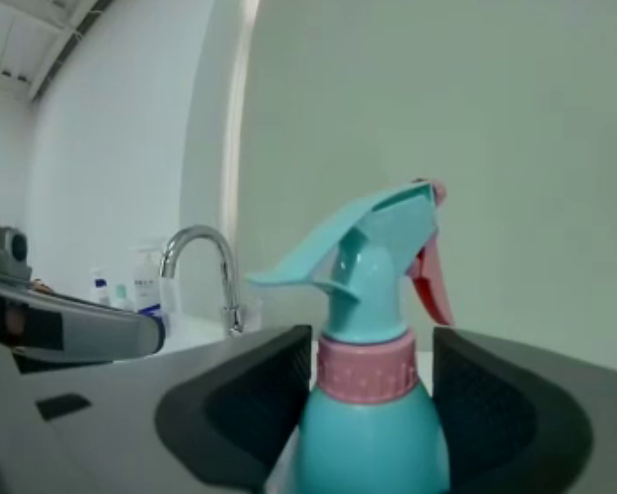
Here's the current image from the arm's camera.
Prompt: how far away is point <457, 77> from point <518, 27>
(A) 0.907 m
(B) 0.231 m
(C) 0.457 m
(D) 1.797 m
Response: B

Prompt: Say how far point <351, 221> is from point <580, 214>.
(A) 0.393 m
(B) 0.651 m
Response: B

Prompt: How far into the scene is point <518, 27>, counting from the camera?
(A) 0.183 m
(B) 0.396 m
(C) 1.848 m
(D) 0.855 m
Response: B

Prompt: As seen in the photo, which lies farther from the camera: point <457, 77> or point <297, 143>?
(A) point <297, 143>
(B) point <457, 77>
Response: A

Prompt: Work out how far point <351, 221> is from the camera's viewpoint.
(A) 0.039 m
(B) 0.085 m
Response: B

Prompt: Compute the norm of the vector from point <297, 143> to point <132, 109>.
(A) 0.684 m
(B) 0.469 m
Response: A

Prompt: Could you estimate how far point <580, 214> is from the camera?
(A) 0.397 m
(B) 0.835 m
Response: A

